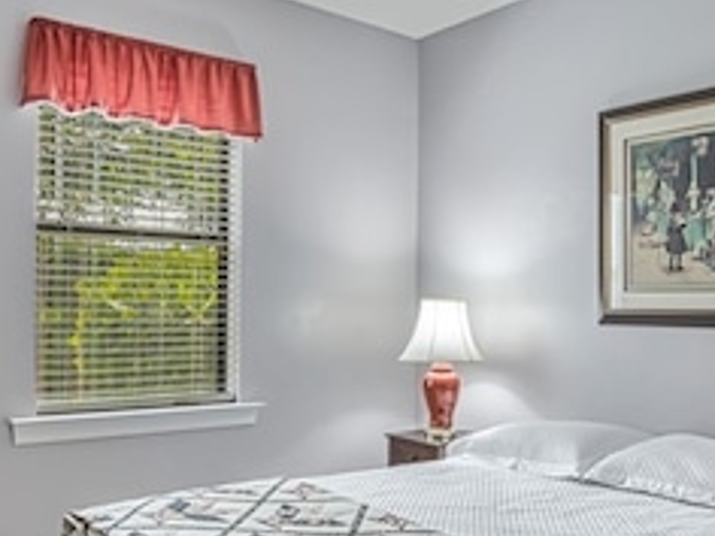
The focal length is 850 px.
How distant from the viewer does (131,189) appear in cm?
367

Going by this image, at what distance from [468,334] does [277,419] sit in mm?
976

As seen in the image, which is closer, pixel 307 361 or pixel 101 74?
pixel 101 74

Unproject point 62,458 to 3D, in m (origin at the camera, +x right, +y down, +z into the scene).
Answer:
(-1.15, 0.76, 3.39)

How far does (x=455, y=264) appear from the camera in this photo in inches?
169

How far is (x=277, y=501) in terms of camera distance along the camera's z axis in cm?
250

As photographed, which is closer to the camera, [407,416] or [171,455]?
[171,455]

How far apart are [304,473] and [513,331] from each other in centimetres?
120

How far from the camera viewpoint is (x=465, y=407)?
4.19 m

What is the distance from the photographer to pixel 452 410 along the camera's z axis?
3.92 m

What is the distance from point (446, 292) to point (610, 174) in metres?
1.15

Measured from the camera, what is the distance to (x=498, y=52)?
13.5 feet

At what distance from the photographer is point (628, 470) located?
2.80 meters

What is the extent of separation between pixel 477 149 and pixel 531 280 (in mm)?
738

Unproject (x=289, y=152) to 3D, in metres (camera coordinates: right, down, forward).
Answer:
(-0.31, -0.53, 4.08)

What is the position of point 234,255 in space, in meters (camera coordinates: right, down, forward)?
(-0.55, -0.05, 3.90)

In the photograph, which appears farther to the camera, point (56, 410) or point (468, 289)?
point (468, 289)

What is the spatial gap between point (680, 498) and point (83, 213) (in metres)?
2.51

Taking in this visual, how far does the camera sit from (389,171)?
4.43 m

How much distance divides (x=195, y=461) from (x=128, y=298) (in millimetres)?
768

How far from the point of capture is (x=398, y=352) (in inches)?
175
